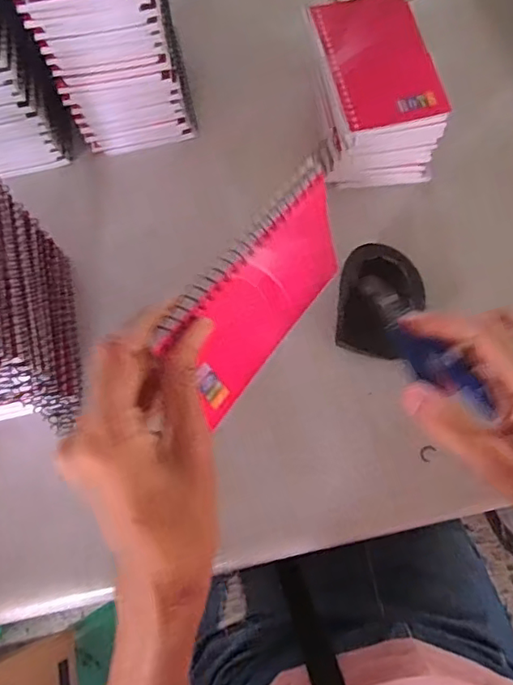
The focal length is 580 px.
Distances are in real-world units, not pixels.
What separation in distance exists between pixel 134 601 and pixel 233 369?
0.12 metres

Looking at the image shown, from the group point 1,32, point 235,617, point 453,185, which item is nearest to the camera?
point 1,32

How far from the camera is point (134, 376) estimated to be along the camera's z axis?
254 millimetres

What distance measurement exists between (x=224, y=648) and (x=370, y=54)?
530mm

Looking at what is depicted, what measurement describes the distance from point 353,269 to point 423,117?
128 millimetres

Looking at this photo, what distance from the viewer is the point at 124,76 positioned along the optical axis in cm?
45.2

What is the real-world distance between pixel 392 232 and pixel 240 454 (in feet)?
0.72

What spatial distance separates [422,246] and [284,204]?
0.22m

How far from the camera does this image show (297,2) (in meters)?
0.54

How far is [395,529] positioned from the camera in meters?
0.41

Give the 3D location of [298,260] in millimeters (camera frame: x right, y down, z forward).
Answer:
(24, -46, 327)

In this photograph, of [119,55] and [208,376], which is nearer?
[208,376]

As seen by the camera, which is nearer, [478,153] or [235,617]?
[478,153]

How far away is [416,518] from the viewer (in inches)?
16.20

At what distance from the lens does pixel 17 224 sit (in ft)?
1.30

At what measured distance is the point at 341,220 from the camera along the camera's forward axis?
48.1cm

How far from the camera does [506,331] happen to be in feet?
1.07

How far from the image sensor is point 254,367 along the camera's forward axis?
0.33 metres

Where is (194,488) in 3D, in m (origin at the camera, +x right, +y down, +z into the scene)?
(-0.028, 0.066, 0.265)

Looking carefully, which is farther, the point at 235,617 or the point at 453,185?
the point at 235,617

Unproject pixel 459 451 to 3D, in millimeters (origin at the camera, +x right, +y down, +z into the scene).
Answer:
(109, 58, 311)

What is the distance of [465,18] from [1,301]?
489 millimetres

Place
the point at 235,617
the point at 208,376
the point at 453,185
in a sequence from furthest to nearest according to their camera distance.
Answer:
the point at 235,617
the point at 453,185
the point at 208,376
